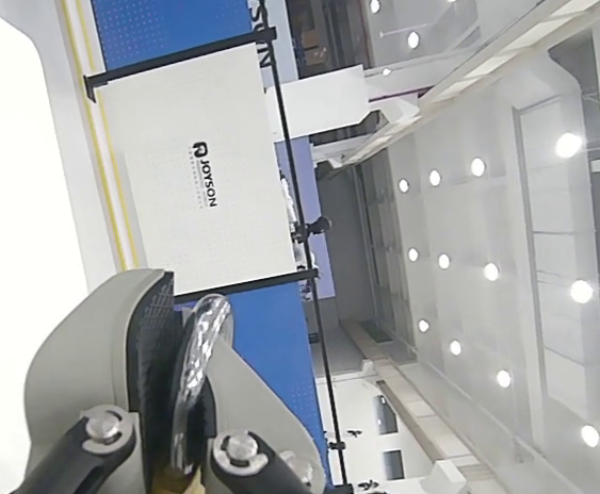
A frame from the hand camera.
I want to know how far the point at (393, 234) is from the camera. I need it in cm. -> 737 cm
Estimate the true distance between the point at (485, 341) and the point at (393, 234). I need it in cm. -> 198 cm
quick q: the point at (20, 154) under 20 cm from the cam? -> No
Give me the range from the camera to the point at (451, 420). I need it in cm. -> 641 cm
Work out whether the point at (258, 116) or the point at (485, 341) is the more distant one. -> The point at (485, 341)
